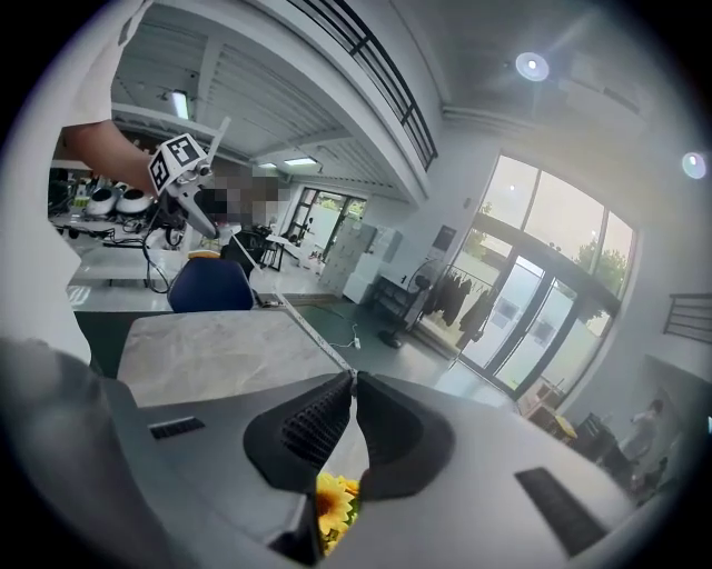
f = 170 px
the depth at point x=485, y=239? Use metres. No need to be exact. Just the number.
2.72
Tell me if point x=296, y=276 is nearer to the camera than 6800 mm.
Yes
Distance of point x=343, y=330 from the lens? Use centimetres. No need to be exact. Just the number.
236
